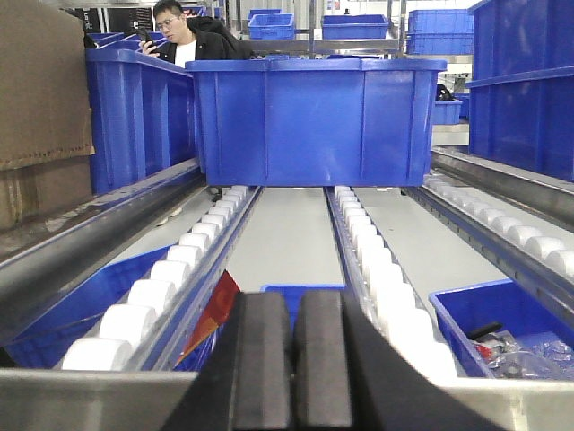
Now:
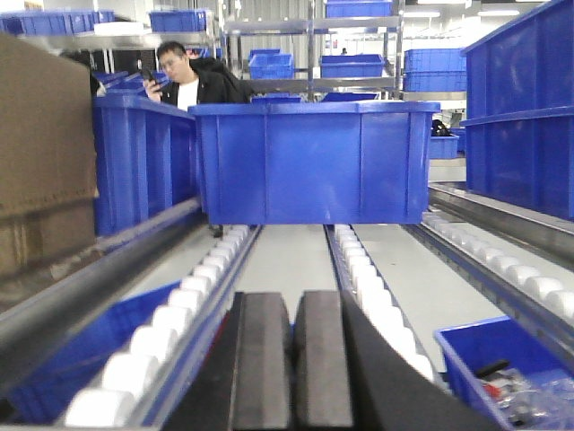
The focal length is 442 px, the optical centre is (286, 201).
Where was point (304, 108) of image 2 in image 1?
[305, 65]
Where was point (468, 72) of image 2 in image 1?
[475, 31]
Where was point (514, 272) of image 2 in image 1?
[515, 233]
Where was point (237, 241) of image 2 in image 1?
[236, 201]
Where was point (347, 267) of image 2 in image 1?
[347, 226]
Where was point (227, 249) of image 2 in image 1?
[226, 208]
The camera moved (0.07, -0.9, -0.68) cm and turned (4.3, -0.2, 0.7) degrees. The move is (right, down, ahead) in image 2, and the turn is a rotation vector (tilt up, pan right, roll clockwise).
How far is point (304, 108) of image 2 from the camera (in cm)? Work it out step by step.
Same point in image 1: (305, 65)
Lens distortion: small
Without the rotation = (305, 65) rotated by (-4.3, 0.2, -0.7) degrees = (305, 100)
Shift in y = 100 - 108 = -8 px, too small to triangulate
Depth ≈ 60.2 cm
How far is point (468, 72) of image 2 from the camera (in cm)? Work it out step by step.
Same point in image 1: (475, 31)
Lens distortion: small
Without the rotation = (475, 31) rotated by (-4.3, 0.2, -0.7) degrees = (470, 66)
Shift in y = 66 - 72 = -6 px, too small to triangulate
Depth ≈ 89.9 cm
